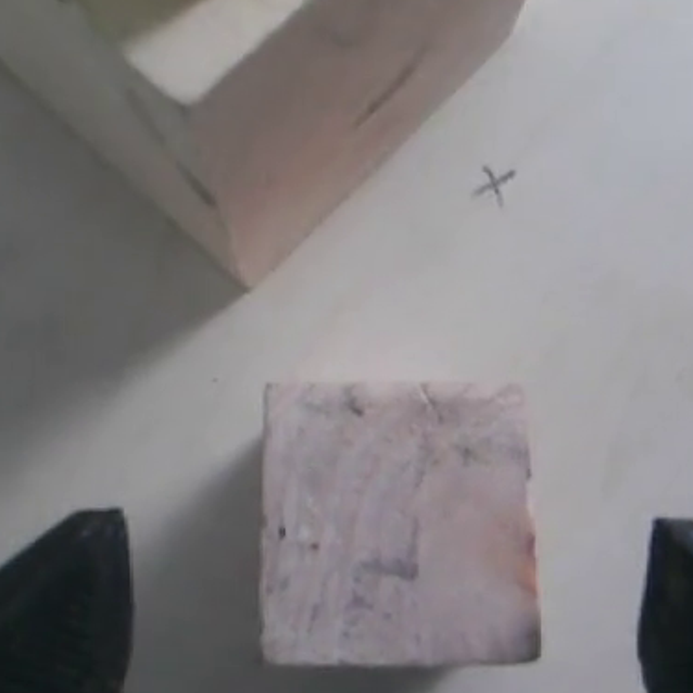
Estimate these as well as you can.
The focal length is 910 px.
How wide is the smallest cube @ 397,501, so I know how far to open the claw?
About 3.8 centimeters, judging by the image.
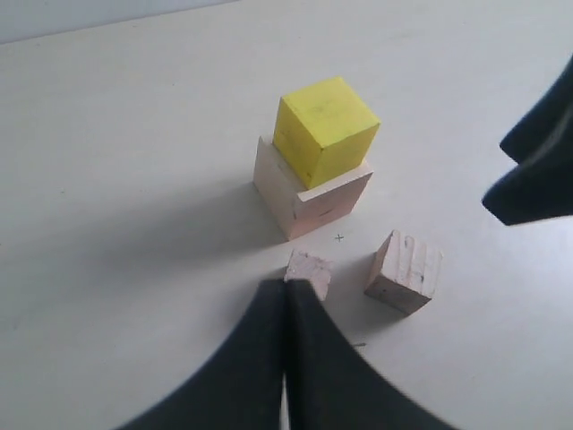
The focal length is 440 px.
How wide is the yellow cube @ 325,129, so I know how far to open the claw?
About 8.1 centimeters, judging by the image.
